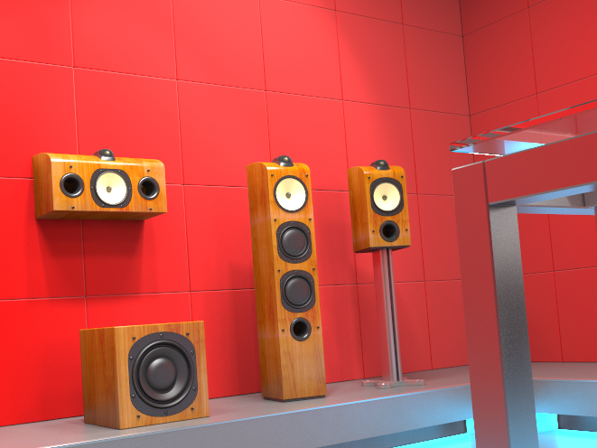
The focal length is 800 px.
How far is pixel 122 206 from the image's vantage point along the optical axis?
3.29 meters

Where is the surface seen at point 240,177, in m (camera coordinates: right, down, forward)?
(-0.28, -0.23, 3.92)

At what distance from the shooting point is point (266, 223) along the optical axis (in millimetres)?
3413

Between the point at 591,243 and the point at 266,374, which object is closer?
the point at 266,374

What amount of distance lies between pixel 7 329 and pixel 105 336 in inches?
22.1

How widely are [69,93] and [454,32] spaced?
2.54 metres

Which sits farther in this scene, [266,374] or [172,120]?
[172,120]

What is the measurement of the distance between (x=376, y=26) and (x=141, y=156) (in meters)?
1.71

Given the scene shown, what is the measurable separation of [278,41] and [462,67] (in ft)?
4.50

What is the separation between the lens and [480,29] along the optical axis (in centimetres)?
491

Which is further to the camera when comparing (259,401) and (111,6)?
(111,6)

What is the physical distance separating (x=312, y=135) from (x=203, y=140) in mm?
661

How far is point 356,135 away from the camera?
440cm

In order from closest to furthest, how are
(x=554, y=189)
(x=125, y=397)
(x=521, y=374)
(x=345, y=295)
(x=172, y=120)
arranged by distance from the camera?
(x=554, y=189) < (x=521, y=374) < (x=125, y=397) < (x=172, y=120) < (x=345, y=295)

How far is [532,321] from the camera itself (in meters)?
4.56

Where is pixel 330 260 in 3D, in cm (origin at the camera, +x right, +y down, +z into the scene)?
(16, 19, 418)

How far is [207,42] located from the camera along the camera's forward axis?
392 cm

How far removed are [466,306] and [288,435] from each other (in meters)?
2.60

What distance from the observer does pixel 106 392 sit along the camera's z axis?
2.86m

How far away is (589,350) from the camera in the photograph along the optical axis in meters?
4.25

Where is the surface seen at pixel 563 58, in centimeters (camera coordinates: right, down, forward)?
(144, -90, 442)

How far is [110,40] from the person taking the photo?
11.9ft

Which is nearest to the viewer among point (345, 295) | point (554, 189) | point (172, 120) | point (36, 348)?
point (554, 189)
